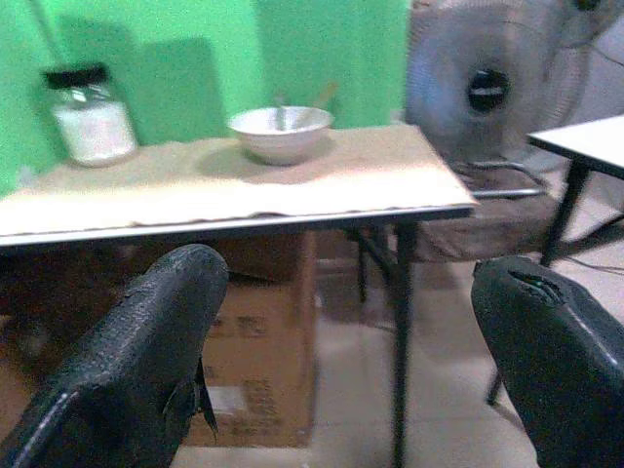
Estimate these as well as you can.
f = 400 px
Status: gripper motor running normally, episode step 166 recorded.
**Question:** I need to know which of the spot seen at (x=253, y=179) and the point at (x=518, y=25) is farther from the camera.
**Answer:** The point at (x=518, y=25) is the farther one.

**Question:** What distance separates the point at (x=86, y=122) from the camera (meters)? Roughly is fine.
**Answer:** Close to 0.63 m.

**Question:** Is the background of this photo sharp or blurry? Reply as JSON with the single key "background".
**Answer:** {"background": "blurry"}

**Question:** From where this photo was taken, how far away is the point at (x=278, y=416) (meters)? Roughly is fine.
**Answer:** Estimated at 0.81 m.

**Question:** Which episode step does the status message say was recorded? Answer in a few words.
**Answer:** Step 166

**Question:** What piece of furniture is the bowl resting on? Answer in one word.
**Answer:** Table

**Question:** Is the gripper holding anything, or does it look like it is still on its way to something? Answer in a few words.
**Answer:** Holding nothing, perhaps approaching the table

